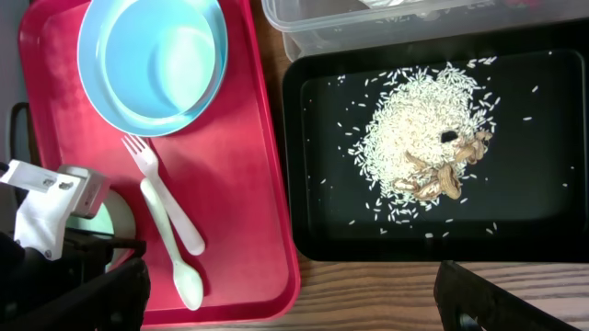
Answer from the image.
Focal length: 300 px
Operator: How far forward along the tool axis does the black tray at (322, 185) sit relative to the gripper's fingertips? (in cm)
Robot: about 19.8 centimetres
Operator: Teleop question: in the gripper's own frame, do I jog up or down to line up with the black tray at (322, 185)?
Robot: down
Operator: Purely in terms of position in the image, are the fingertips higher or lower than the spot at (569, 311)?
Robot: higher
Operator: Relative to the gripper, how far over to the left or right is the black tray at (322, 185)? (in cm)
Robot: right 3.0 centimetres
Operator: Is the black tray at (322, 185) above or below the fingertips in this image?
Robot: above
